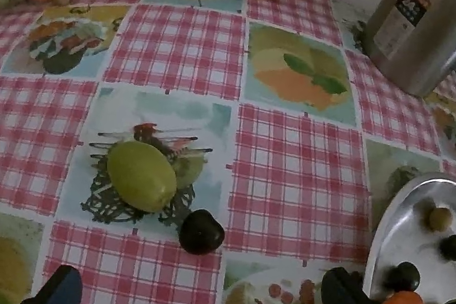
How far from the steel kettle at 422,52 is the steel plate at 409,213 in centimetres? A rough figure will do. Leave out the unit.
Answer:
18
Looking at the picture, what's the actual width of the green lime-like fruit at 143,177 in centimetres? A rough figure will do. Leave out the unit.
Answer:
4
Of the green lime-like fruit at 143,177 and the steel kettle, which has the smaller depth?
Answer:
green lime-like fruit
